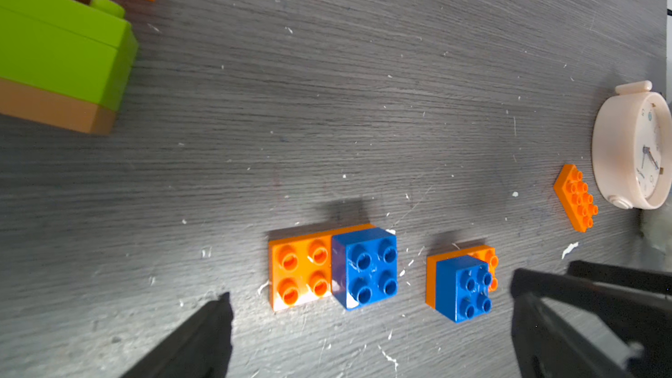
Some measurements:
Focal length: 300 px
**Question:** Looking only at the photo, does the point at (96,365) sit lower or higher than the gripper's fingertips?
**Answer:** lower

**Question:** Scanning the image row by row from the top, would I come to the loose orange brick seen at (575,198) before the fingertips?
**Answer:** yes

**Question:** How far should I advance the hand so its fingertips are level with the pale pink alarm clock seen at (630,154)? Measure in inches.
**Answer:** 8.4 in

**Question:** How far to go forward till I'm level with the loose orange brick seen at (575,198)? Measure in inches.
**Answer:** 7.4 in

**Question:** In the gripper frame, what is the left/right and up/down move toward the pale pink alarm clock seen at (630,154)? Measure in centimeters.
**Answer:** 27.3 cm right, 5.9 cm down

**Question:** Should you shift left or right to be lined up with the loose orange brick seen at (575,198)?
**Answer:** right

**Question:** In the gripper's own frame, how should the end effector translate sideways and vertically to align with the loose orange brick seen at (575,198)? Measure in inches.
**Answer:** 8.3 in right, 3.6 in down

